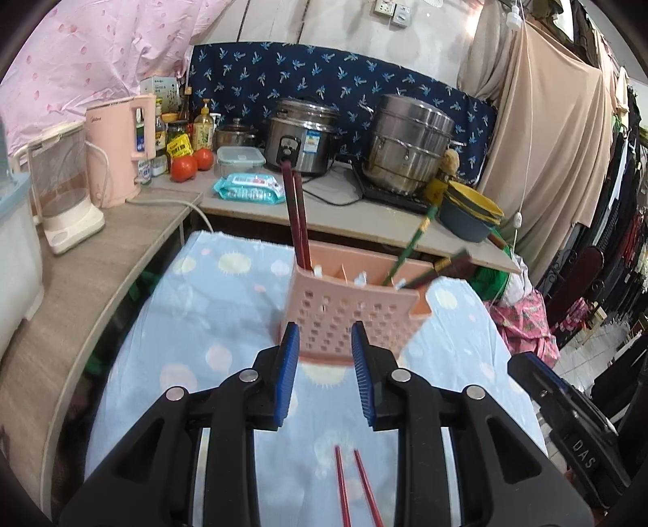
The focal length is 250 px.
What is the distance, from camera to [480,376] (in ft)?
1.122

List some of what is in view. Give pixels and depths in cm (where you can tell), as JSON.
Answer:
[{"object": "pink plastic basket", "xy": [348, 320]}, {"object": "tabletop", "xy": [211, 324], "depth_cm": 31.1}]

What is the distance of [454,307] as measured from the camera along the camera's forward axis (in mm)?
486

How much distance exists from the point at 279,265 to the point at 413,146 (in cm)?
54.0

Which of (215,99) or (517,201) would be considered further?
(517,201)

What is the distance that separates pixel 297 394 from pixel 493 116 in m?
1.345

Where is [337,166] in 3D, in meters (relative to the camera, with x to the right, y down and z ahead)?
(0.057, -0.438, 1.069)

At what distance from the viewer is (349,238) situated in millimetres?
621

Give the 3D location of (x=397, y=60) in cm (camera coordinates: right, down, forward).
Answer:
(34.3, -94.5, 84.2)

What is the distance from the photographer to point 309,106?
2.234 ft

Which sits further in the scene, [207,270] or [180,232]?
[180,232]

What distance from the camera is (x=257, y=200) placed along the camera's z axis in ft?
1.952

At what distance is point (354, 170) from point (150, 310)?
867mm

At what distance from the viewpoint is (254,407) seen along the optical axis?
0.066 meters

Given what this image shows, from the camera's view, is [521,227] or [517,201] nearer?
[517,201]

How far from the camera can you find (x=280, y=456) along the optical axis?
203 mm

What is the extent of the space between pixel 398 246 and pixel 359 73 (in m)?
0.757

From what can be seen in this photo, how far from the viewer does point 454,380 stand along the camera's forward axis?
0.329 metres
